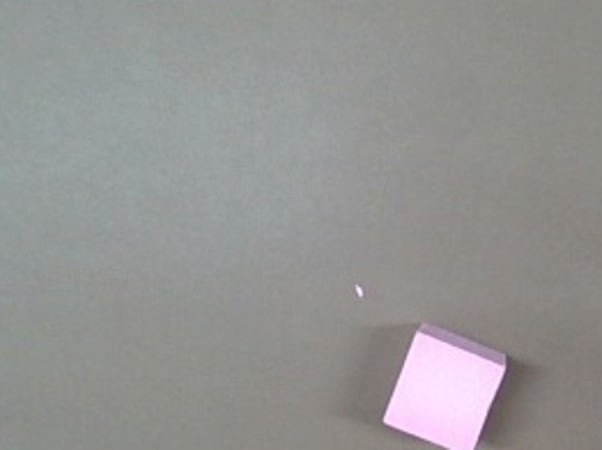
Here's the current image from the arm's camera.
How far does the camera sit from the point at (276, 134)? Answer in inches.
24.7 inches

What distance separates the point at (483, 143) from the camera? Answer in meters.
0.601 meters

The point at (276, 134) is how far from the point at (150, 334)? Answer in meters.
0.164 meters

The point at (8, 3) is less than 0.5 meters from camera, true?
No

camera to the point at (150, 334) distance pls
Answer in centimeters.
64.3 centimeters

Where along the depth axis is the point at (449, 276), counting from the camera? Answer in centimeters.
60.4 centimeters

